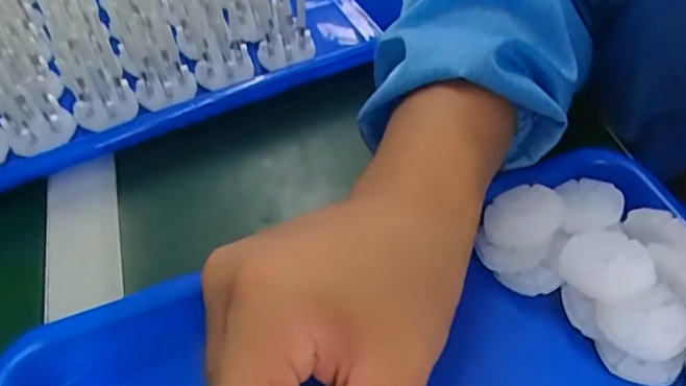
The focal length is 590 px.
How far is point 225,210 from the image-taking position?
1.109 ft

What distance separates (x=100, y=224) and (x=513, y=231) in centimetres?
22.7

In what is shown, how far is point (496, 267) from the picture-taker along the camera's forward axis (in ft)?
0.937

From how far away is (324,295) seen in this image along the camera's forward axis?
0.178m

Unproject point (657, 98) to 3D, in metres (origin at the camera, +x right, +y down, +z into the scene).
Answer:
(0.173, -0.052, 0.322)

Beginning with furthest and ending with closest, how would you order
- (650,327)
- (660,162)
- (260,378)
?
(660,162) > (650,327) > (260,378)

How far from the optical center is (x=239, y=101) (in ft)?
1.210

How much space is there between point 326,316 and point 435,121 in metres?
0.124

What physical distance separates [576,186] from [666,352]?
93mm

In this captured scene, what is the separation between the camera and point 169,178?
35.3 centimetres

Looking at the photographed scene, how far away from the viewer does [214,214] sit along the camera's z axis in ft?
1.101

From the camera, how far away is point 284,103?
388mm

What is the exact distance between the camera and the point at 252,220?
13.11 inches

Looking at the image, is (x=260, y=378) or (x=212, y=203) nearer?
(x=260, y=378)

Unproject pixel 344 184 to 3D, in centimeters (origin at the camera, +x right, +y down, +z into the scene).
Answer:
(0.1, -0.5, 34.8)

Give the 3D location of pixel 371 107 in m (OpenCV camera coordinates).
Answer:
(0.015, -0.044, 0.302)

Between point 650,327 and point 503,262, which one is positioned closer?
point 650,327

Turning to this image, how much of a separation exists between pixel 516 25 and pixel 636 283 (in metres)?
0.135

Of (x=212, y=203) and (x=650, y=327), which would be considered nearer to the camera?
(x=650, y=327)

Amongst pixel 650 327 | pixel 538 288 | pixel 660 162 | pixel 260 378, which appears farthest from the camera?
pixel 660 162

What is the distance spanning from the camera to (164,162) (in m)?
0.362

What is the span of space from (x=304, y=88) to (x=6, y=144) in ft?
0.614

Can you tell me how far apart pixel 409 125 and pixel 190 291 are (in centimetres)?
12.8
